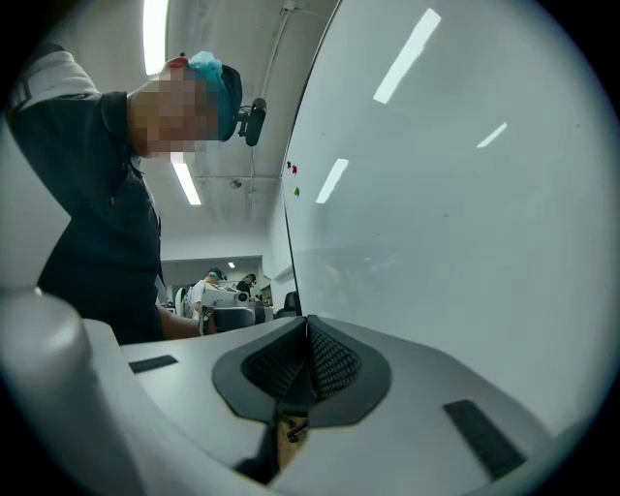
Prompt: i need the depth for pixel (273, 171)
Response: Estimated at 90.6in.

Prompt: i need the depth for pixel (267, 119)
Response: Estimated at 55.1in.

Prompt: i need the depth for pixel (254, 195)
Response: Estimated at 109.8in.

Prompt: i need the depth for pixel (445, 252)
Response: Estimated at 3.9in.

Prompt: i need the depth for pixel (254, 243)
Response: Estimated at 144.1in.

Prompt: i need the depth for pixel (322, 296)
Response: Estimated at 14.0in.

